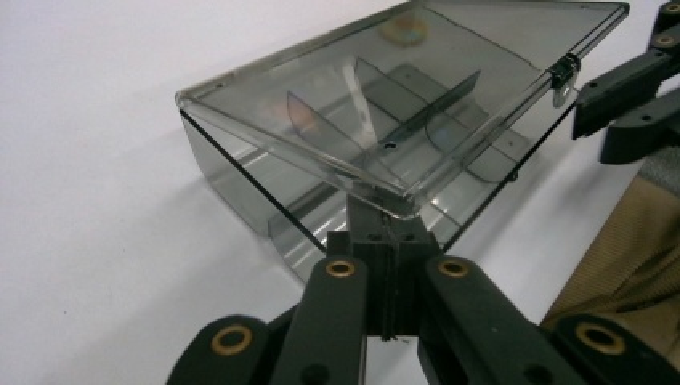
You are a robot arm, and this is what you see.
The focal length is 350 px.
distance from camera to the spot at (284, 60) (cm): 19.1
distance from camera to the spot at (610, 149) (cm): 13.9
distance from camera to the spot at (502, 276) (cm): 17.2
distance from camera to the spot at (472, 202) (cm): 19.6
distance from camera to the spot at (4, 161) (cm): 17.6
